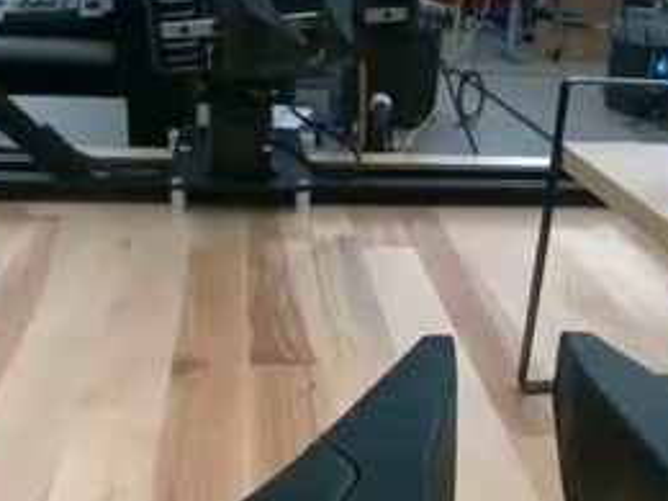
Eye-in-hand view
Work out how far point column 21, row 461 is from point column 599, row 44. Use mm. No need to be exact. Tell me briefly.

About 4001 millimetres apart.

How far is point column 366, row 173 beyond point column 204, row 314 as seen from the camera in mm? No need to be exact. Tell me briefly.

247 millimetres behind.

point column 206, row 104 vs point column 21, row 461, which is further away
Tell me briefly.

That would be point column 206, row 104.

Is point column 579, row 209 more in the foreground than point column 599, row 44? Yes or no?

yes

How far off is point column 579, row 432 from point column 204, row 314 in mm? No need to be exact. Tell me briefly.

Estimated: 467 millimetres.

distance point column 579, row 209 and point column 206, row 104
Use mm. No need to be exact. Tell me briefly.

It comes to 352 millimetres.

